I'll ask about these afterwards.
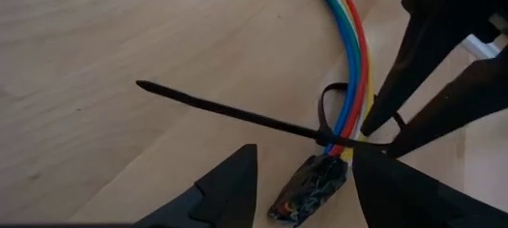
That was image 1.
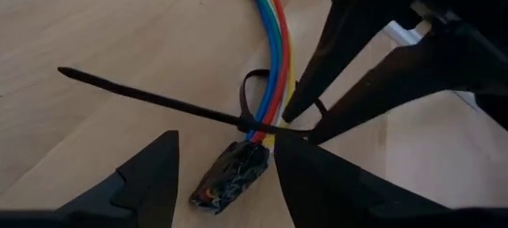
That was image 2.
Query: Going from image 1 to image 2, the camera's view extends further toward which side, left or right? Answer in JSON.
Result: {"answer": "right"}
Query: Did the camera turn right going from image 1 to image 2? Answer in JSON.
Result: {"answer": "yes"}
